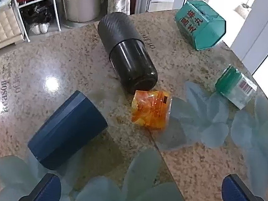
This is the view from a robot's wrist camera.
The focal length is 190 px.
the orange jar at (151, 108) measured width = 58 mm.
